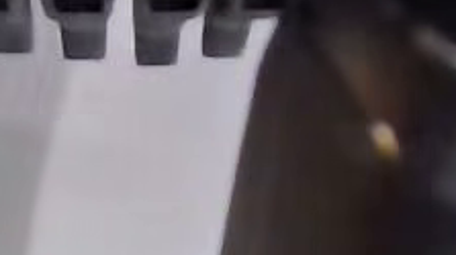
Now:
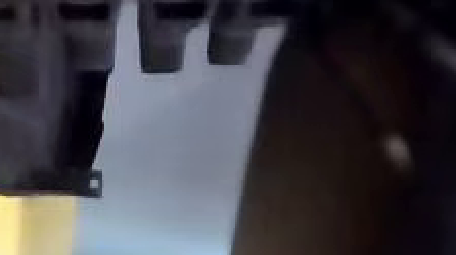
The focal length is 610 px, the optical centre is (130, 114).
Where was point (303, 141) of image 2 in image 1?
on the gripper
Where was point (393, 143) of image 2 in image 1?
on the gripper
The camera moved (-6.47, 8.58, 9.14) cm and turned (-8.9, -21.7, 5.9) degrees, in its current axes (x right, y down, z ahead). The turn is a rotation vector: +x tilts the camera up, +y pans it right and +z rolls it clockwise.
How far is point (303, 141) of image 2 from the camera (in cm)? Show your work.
In image 1: it moves with the camera, so can't triangulate
Depth by eye ≈ 6.1 cm
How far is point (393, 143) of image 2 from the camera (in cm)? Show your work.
In image 1: it moves with the camera, so can't triangulate
Depth by eye ≈ 5.0 cm
